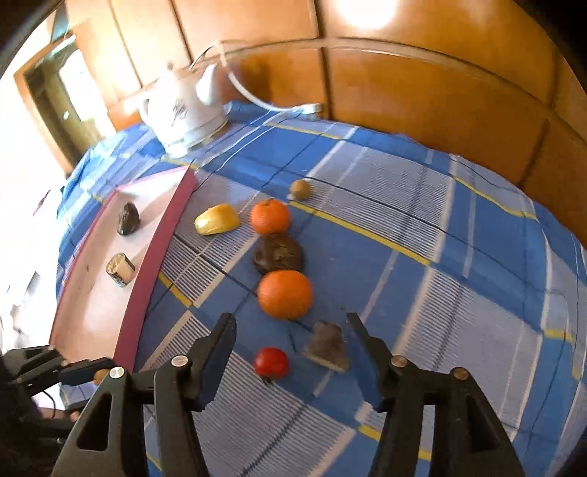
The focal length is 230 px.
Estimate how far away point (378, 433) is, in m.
0.118
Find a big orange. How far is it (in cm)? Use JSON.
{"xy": [284, 292], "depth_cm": 16.0}
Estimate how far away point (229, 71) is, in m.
0.295
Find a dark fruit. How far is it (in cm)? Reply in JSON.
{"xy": [278, 250], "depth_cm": 19.4}
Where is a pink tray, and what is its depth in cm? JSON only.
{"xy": [98, 315], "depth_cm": 20.3}
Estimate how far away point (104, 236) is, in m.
0.285
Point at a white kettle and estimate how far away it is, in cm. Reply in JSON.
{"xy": [182, 108], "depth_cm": 30.1}
